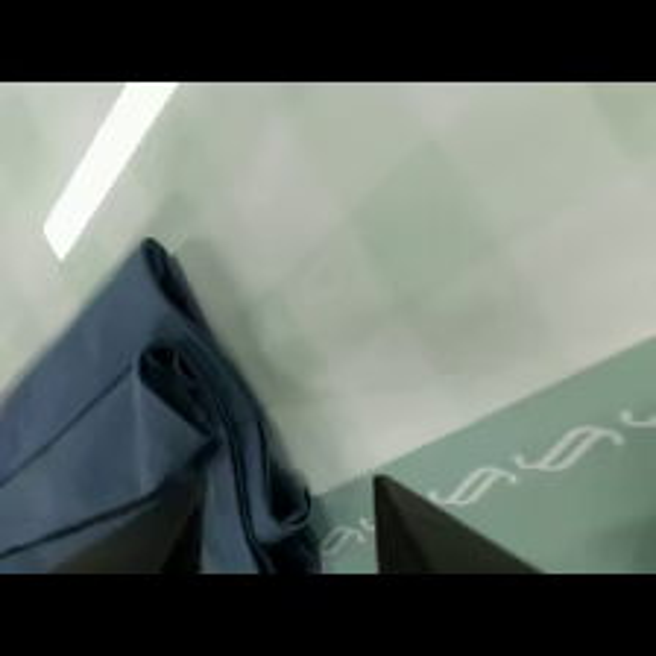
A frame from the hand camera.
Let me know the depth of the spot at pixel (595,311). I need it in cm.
19.0 centimeters
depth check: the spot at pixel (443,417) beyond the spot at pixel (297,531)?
No
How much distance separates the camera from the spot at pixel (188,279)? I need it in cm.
29.4 centimeters
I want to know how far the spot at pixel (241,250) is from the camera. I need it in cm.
27.1 centimeters
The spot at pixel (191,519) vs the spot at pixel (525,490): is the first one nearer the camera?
Yes
